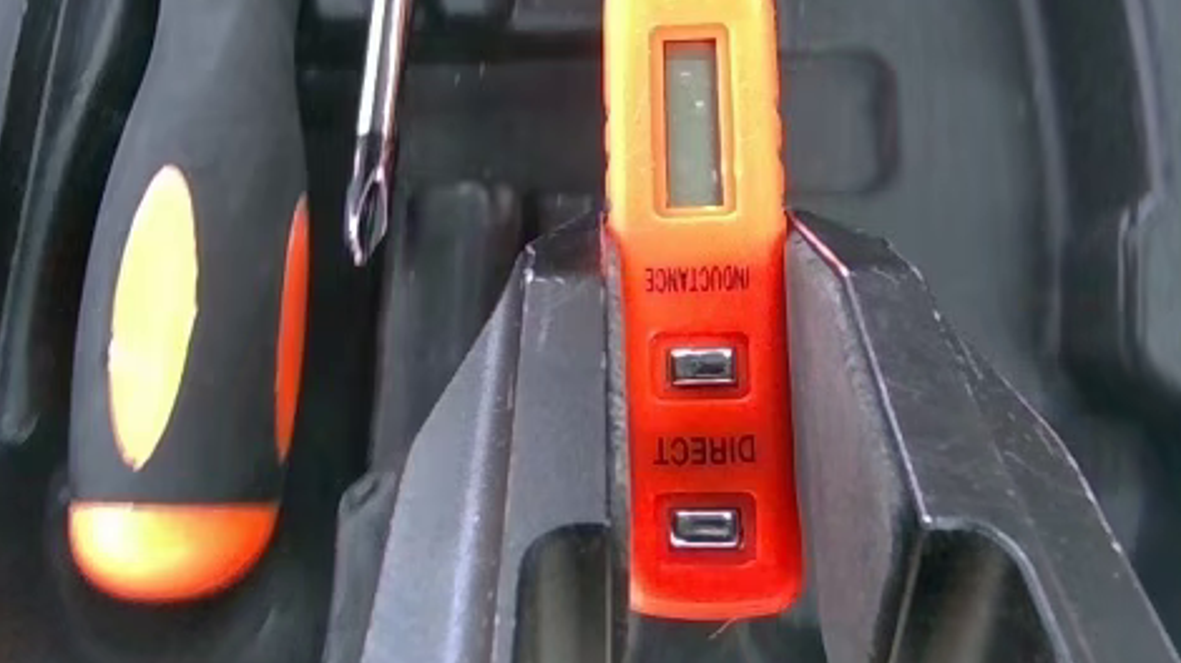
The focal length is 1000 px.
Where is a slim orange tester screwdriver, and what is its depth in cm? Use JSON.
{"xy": [697, 229], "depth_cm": 9.1}
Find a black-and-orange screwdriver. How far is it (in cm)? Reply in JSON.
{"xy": [189, 352], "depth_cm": 10.3}
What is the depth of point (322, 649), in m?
0.10
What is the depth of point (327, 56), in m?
0.12
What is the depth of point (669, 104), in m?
0.09
